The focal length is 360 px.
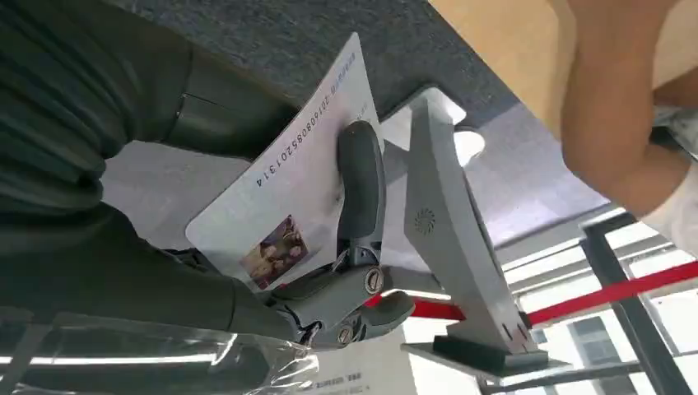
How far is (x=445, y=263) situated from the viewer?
105.3 centimetres

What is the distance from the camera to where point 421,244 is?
113.8 centimetres

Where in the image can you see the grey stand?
(449, 222)

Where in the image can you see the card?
(305, 197)

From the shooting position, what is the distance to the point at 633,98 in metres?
0.391

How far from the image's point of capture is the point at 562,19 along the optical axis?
356 millimetres

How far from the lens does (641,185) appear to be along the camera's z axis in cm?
50.5

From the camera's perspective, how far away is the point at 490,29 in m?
0.341
